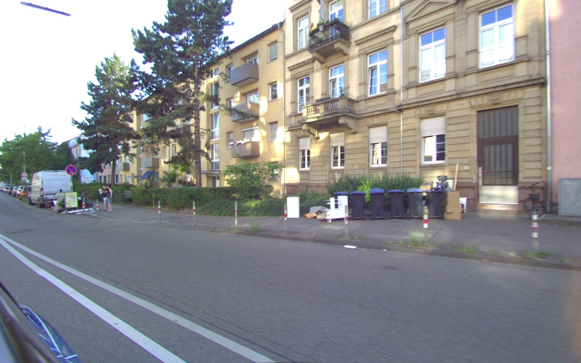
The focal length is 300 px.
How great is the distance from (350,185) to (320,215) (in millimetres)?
2593

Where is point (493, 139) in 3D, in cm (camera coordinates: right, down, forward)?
(823, -156, 1199)

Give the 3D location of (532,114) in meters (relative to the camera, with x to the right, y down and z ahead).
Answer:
(8.85, -2.30, 10.85)

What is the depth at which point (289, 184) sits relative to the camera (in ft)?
65.2

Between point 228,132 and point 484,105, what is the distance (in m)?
18.5

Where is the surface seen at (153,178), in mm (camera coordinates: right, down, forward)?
(-16396, -299, 37428)

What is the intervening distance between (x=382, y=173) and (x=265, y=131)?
9487 mm

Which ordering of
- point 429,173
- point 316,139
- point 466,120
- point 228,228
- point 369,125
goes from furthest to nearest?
point 316,139
point 369,125
point 429,173
point 466,120
point 228,228

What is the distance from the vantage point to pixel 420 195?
426 inches

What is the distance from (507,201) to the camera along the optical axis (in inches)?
459

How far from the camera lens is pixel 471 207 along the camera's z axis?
12.2 meters

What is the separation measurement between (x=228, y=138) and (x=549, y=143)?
20.7 m

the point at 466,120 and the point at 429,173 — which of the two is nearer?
the point at 466,120

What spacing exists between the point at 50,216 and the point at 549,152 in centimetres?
2359

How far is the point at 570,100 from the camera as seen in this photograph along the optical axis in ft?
33.9

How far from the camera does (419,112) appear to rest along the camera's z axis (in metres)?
13.7

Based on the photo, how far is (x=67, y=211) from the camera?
18.6 m

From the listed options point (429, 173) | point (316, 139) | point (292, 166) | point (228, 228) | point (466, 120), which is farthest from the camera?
point (292, 166)

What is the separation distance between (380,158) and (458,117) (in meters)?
4.12

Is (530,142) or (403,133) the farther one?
(403,133)

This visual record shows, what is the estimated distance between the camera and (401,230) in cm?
881

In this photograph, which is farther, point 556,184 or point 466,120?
point 466,120

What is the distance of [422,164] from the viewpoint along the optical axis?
45.1 feet
